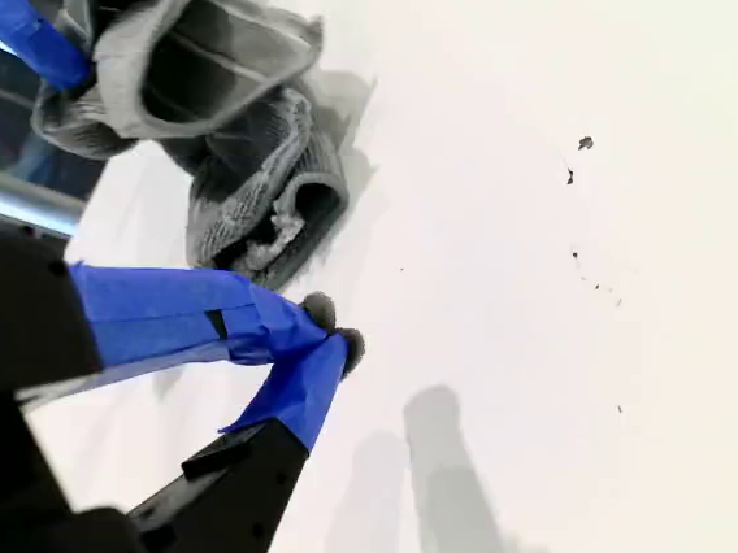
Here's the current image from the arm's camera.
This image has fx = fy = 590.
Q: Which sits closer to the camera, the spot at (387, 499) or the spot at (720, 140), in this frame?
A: spot at (720, 140)
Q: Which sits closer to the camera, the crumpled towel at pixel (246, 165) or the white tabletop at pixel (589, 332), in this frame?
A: white tabletop
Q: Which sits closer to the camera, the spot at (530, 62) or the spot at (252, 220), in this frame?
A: spot at (530, 62)
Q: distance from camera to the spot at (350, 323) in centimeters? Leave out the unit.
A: 22.1
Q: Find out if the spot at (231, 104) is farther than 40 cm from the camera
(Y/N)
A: N
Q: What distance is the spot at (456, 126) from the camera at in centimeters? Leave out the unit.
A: 21.3
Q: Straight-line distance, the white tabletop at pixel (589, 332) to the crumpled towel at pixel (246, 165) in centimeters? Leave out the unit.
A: 17.7
